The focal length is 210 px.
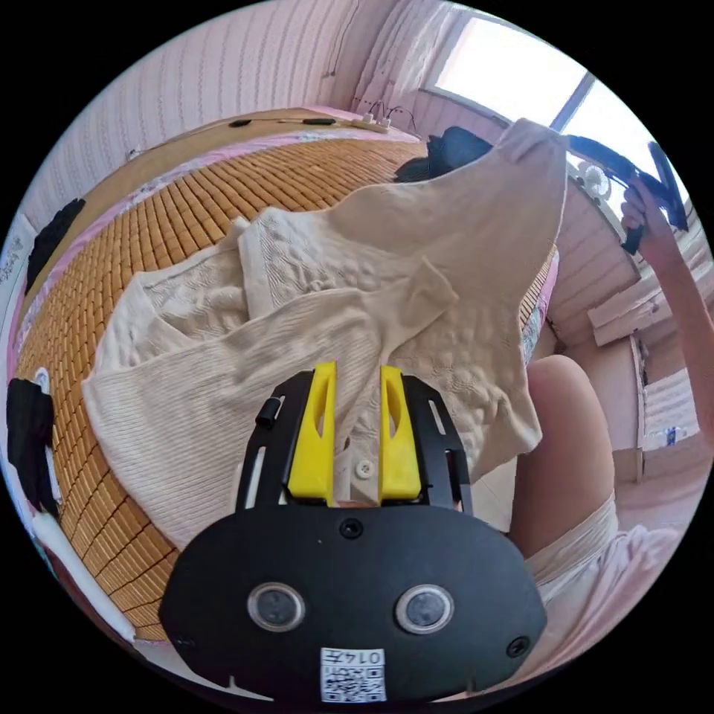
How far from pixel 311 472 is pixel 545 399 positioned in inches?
15.22

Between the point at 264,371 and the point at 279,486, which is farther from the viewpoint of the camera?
the point at 264,371

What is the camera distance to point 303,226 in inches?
9.88

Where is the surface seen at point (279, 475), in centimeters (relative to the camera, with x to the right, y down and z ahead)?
(-2.7, 3.8, 6.3)

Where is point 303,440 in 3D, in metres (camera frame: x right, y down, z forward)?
(-0.021, 0.029, 0.076)

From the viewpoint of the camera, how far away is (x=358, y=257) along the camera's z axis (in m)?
0.255

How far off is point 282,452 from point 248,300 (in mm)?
180

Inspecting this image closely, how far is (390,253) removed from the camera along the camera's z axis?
263 mm

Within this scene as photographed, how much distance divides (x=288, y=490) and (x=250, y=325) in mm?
165

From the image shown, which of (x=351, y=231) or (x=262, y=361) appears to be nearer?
(x=262, y=361)

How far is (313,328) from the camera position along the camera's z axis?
19.6 centimetres

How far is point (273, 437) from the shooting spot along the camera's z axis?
75 mm

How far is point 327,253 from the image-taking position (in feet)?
0.812

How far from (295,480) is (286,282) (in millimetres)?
210

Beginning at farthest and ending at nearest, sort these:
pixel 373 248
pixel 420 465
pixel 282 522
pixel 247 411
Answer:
pixel 373 248 > pixel 247 411 > pixel 420 465 > pixel 282 522

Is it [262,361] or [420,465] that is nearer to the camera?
[420,465]

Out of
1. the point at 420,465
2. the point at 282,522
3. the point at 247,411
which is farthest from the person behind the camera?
the point at 247,411

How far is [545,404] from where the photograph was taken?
0.868 feet

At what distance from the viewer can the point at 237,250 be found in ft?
0.748

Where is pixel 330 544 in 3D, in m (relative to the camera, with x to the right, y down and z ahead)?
(-0.007, 0.046, 0.042)

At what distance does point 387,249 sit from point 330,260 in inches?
3.32

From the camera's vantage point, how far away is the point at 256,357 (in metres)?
0.178

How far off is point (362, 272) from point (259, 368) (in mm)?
165
